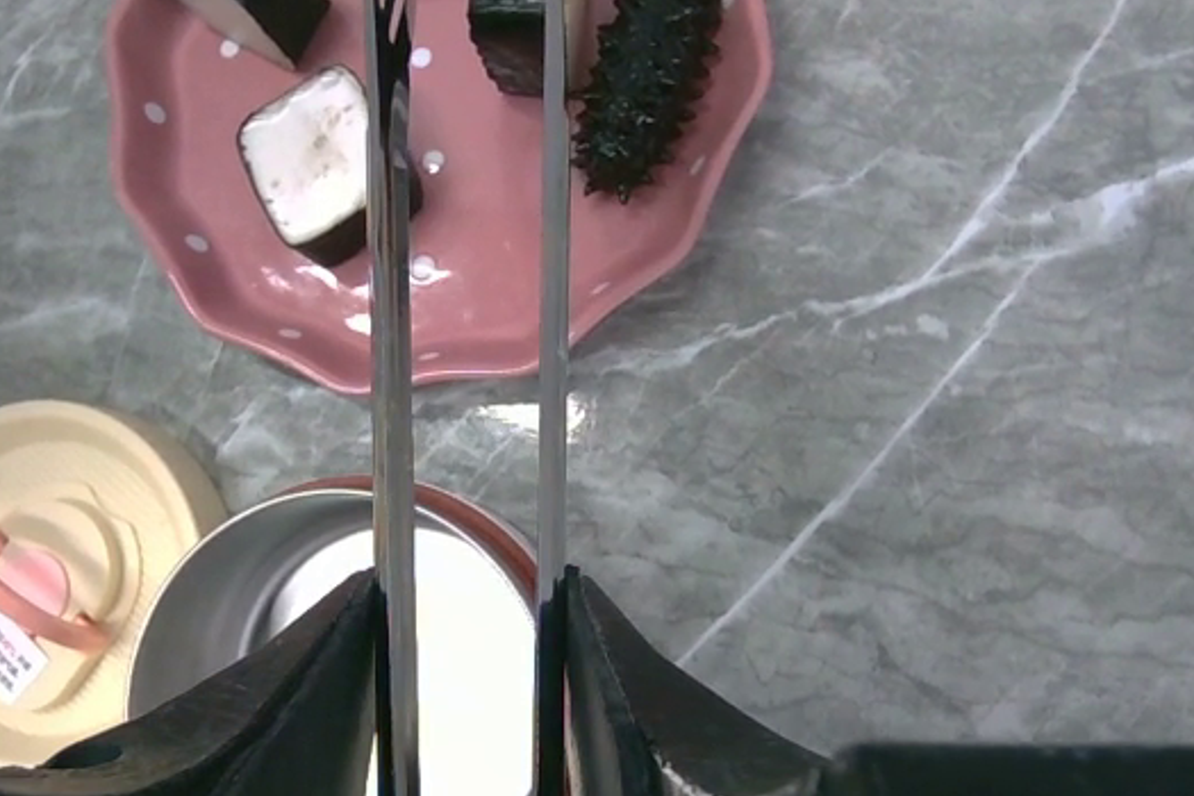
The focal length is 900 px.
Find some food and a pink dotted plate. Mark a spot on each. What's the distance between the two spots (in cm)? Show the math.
Food: pixel (305, 144), depth ≈ 24.6 cm
Pink dotted plate: pixel (183, 87), depth ≈ 28.1 cm
Gap across the image ≈ 5.7 cm
Depth gap = 28.1 - 24.6 = 3.5 cm
Straight-line distance = √(gap across the image² + depth gap²) = √(5.7² + 3.5²) = 6.7 cm
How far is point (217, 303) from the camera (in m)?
0.264
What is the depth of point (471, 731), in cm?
25.3
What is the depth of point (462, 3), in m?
0.265
